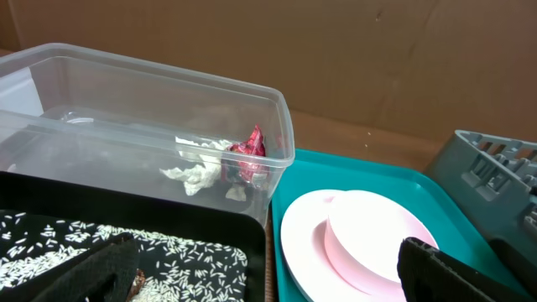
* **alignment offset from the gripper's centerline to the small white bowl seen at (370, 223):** Right by 112 mm, then down by 132 mm
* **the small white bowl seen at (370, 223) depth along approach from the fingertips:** 166 mm
